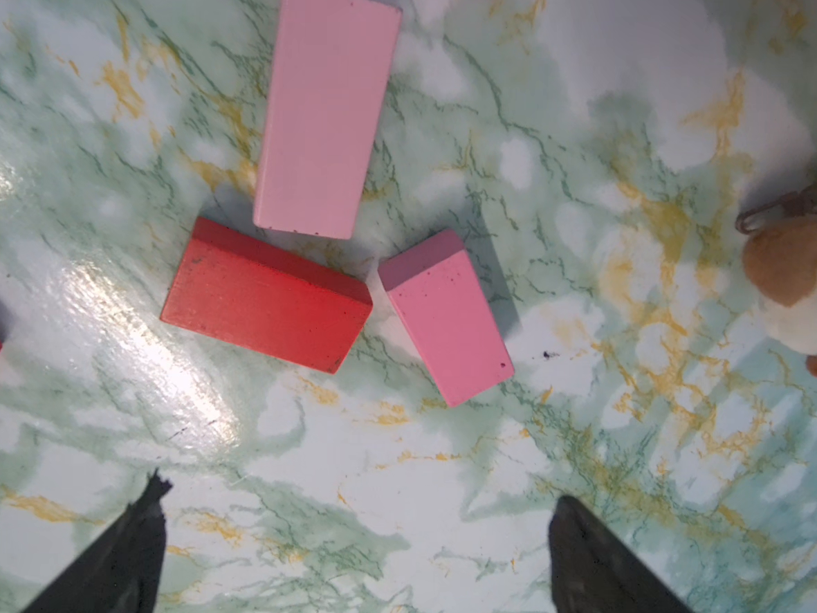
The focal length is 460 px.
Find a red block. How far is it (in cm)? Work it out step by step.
Position in the image: (251, 295)
Edge pixels: (179, 268), (356, 337)
Size in pixels = sqrt((356 - 179)^2 + (337 - 268)^2) = 190 px
True size: about 5.9 cm
Depth = focal length * true size / size in pixels = 460 * 5.9 / 190 = 14.3 cm
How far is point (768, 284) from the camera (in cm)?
18.1
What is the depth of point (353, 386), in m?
0.185
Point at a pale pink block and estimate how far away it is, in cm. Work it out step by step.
Position in the image: (338, 30)
Edge pixels: (268, 101), (378, 120)
Size in pixels = sqrt((378 - 268)^2 + (120 - 101)^2) = 112 px
True size: about 2.9 cm
Depth = focal length * true size / size in pixels = 460 * 2.9 / 112 = 11.9 cm
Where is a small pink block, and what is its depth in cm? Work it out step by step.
Position in the image: (431, 284)
Edge pixels: (412, 338), (485, 300)
Size in pixels = sqrt((485 - 412)^2 + (338 - 300)^2) = 82 px
True size: about 2.7 cm
Depth = focal length * true size / size in pixels = 460 * 2.7 / 82 = 15.1 cm
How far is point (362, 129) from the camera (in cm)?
12.3
